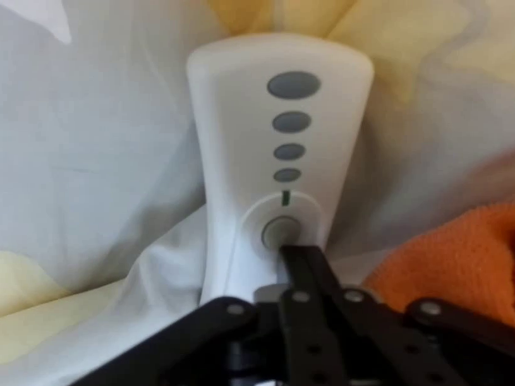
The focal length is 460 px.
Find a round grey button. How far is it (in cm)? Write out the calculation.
Pixel: (296, 84)
Endpoints: (267, 84), (320, 84)
Span in the image = 320 - 267 = 53 px
Actual span ≈ 1.6 cm
Distance = focal length × actual span / span in the image = 460 × 1.6 / 53 = 13.9 cm
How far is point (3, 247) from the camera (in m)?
0.235
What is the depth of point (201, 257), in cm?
20.0
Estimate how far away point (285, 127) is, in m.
0.146
